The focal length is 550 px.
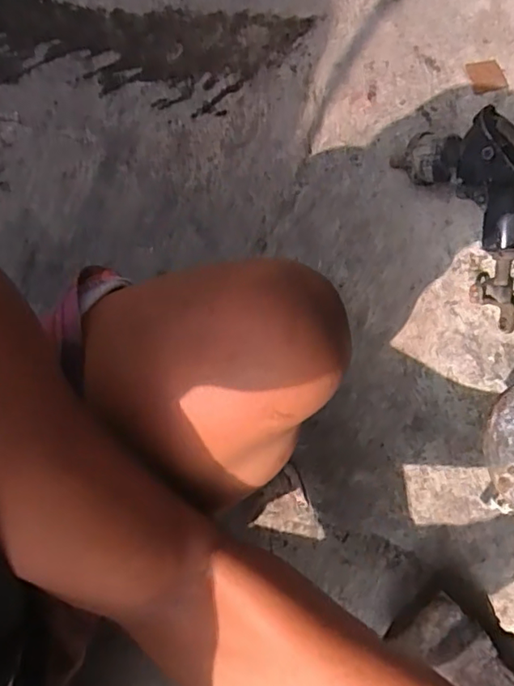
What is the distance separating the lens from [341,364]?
321mm

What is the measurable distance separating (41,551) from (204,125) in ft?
2.309

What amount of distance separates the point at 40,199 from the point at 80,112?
0.563 ft

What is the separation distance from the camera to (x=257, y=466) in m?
0.354

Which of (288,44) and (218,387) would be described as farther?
(288,44)

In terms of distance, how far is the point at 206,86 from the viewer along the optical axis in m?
0.829

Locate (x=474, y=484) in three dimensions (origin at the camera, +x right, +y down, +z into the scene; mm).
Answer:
(246, 157, 615)

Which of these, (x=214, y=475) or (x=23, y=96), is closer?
(x=214, y=475)

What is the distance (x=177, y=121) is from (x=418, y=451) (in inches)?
22.84

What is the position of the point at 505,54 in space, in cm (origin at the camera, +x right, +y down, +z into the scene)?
(36.9, -42.8, 77.3)

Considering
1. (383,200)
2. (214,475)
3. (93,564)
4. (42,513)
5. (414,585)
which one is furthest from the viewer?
(383,200)

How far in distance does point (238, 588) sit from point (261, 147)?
634mm

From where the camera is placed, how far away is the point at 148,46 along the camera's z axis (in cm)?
86.9

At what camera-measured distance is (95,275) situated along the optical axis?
382 millimetres

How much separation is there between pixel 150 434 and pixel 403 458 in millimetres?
391

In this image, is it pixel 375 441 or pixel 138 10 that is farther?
pixel 138 10

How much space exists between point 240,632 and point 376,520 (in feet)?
1.111

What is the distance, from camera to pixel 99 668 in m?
0.603

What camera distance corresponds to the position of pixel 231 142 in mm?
801

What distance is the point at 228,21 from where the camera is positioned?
864mm

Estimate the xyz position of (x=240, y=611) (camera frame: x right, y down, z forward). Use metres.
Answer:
(-0.008, 0.151, 0.323)

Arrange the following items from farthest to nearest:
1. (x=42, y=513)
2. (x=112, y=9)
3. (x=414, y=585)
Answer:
(x=112, y=9), (x=414, y=585), (x=42, y=513)

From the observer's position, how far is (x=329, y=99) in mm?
771
